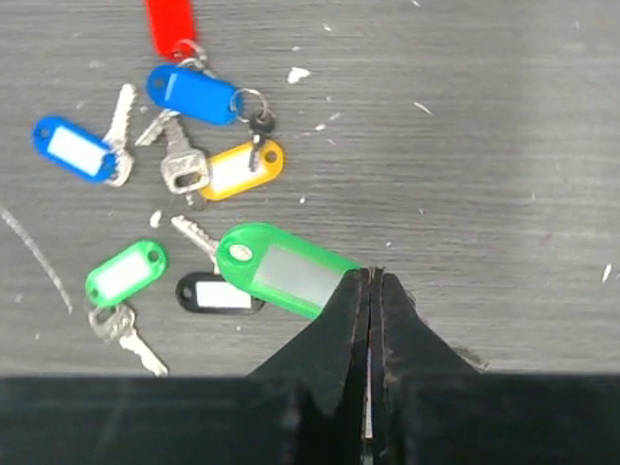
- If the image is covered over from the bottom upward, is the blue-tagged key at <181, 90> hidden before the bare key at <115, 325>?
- no
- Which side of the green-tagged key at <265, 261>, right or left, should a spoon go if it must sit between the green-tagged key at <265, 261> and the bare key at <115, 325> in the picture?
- left
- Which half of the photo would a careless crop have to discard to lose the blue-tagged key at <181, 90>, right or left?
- left
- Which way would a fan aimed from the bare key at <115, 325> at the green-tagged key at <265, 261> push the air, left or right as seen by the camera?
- right
